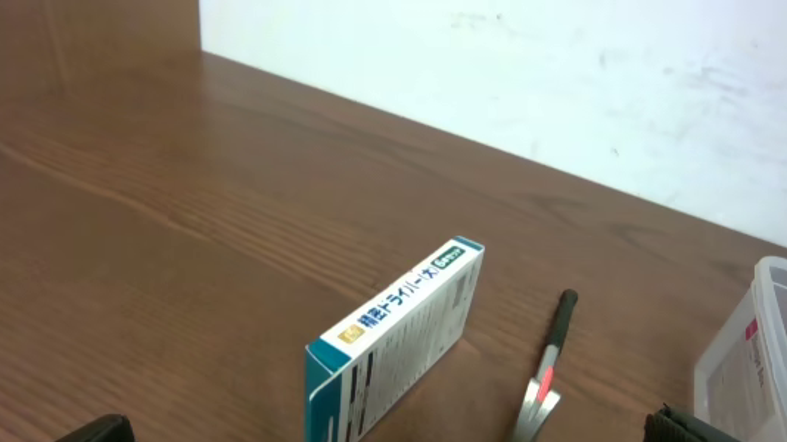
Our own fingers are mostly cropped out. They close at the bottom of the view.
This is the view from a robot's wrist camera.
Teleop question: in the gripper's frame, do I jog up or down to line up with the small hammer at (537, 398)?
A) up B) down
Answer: B
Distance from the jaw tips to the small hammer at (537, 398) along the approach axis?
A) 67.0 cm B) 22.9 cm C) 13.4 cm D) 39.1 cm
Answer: C
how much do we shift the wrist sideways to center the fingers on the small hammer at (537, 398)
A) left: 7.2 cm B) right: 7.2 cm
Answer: B
